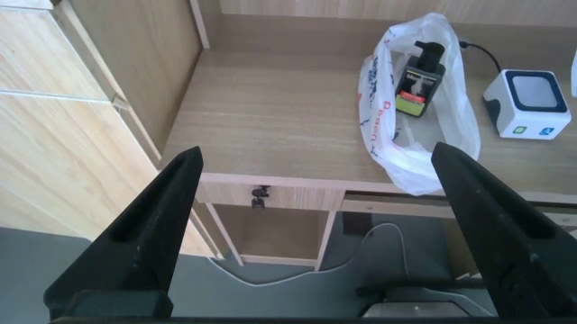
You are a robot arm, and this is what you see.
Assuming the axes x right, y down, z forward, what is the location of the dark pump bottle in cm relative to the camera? (22.3, -15.5, 48.2)
